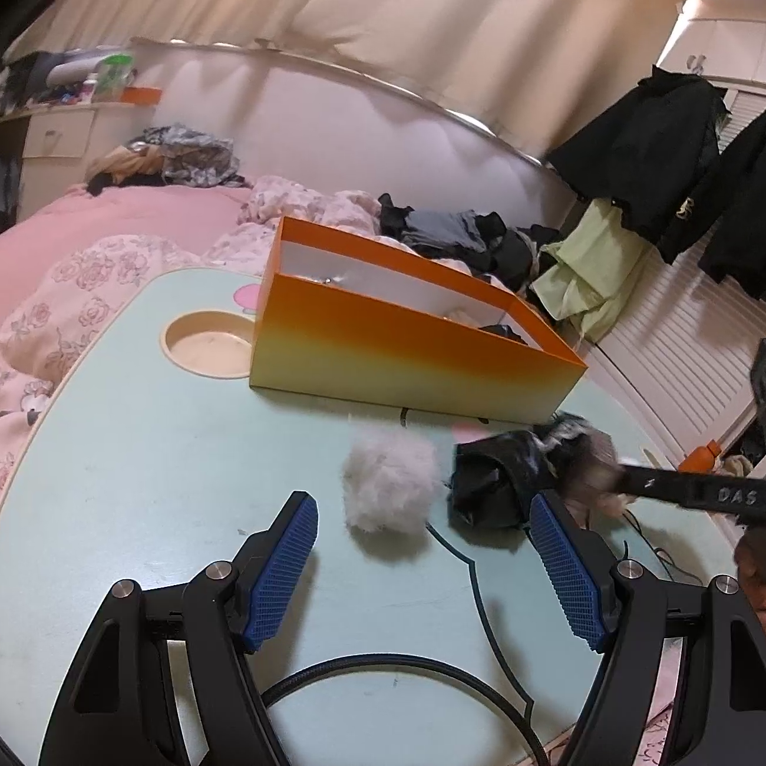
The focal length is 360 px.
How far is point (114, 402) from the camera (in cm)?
12.7
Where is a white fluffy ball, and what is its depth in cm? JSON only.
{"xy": [389, 489], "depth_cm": 12.8}
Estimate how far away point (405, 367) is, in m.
0.206
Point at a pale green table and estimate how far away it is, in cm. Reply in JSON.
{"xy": [159, 472], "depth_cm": 11.8}
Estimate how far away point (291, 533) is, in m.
0.090
